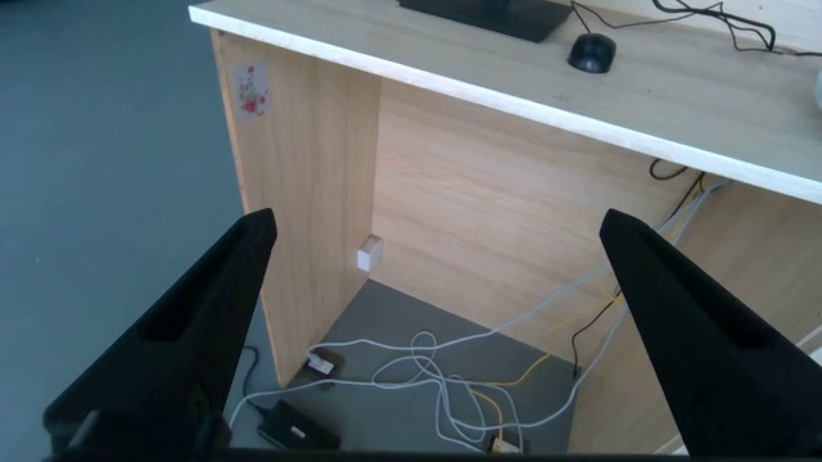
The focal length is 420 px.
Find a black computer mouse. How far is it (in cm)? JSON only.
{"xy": [595, 46], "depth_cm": 47.3}
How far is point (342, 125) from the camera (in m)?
0.876
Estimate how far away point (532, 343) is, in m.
1.413
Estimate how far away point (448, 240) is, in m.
1.273
